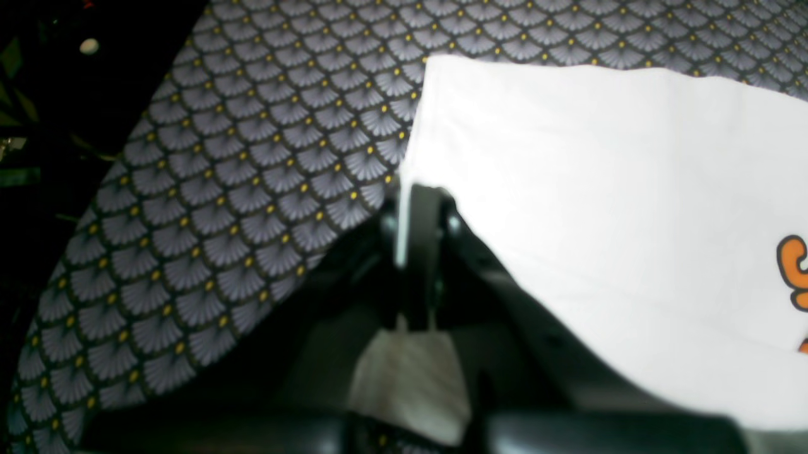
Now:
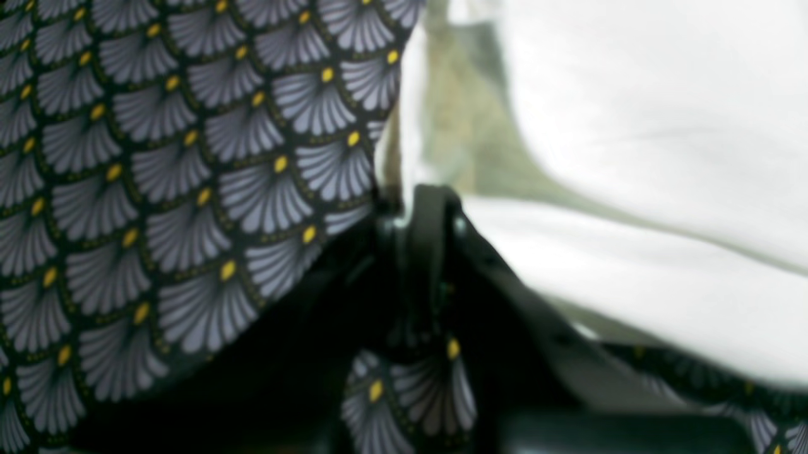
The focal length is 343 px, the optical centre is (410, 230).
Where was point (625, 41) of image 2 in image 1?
hidden
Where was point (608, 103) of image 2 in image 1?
hidden
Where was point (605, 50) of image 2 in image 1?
hidden
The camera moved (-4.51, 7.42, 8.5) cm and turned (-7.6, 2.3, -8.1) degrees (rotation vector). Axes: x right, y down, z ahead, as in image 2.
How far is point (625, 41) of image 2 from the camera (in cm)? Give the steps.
In image 1: hidden, so can't triangulate
Estimated depth ≈ 13.2 cm
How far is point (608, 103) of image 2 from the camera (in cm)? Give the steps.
In image 1: hidden, so can't triangulate
Estimated depth ≈ 12.7 cm
